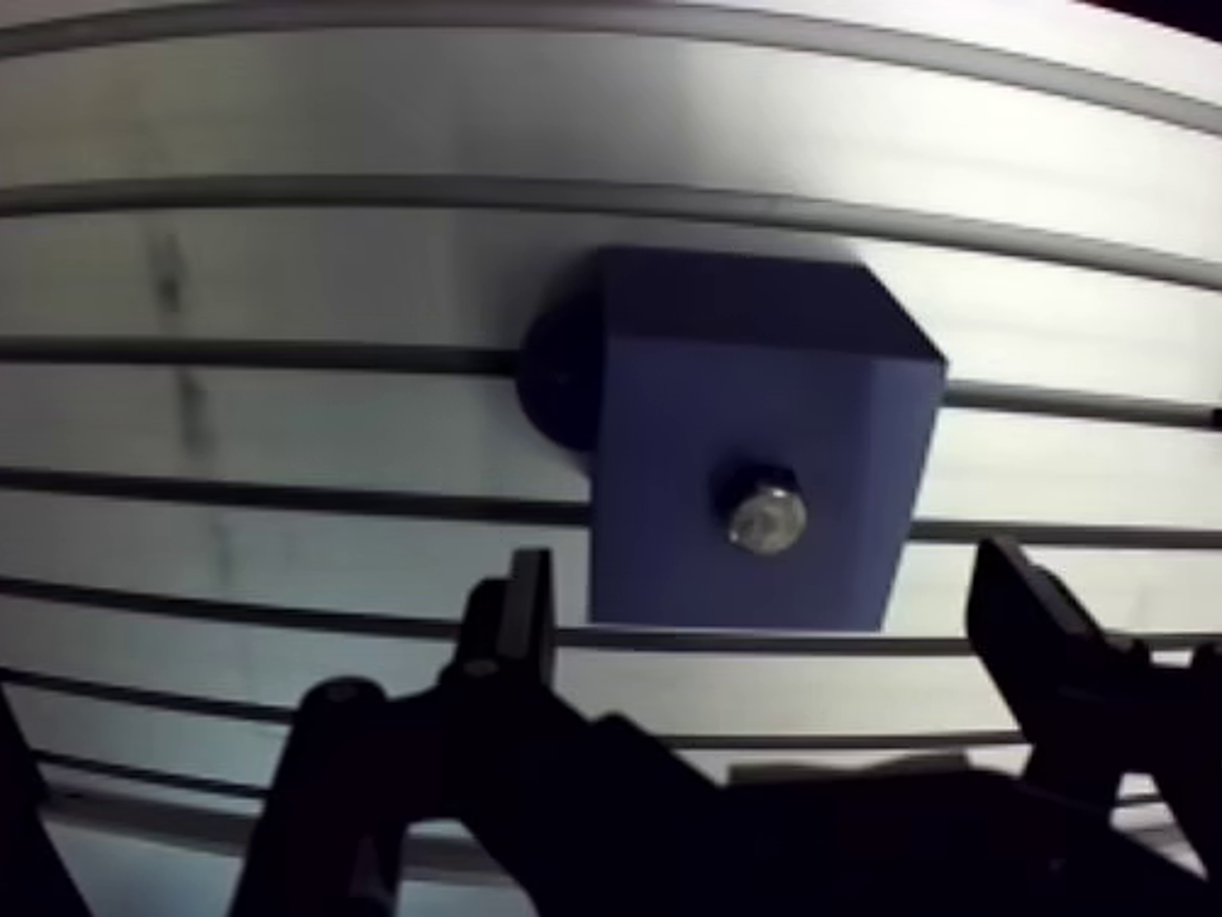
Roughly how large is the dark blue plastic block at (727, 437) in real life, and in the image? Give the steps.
True size: about 9.7 cm
Edges: (718, 626), (736, 253)
Apparent size = sqrt((736 - 718)^2 + (626 - 253)^2) = 373 px
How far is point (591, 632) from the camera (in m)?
0.324
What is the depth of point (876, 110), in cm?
23.0
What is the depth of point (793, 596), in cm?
22.1
